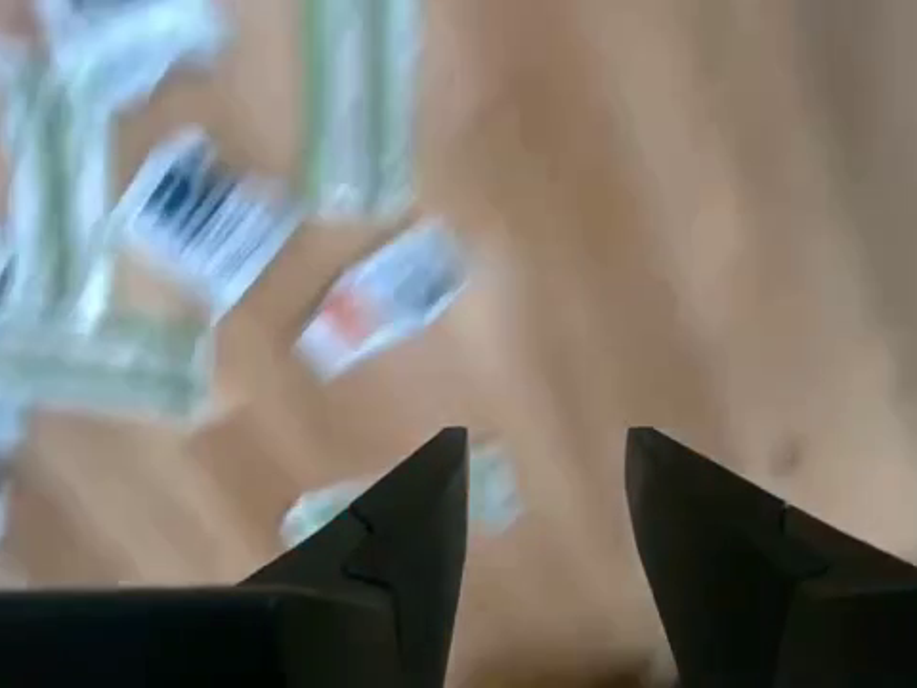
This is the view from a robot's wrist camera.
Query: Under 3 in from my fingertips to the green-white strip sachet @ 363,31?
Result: Nope.
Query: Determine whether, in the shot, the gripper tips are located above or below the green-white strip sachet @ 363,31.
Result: Below.
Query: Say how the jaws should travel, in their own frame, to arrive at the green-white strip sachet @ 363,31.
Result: Left 5.1 cm, up 7.9 cm, forward 11.0 cm.
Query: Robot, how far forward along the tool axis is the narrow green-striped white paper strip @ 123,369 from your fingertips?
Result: 10.8 cm.
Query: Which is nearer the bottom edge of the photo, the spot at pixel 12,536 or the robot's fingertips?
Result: The spot at pixel 12,536.
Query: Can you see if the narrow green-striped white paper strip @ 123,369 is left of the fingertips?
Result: Yep.
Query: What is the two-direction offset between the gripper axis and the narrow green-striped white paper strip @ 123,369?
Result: Left 14.6 cm, down 3.0 cm.
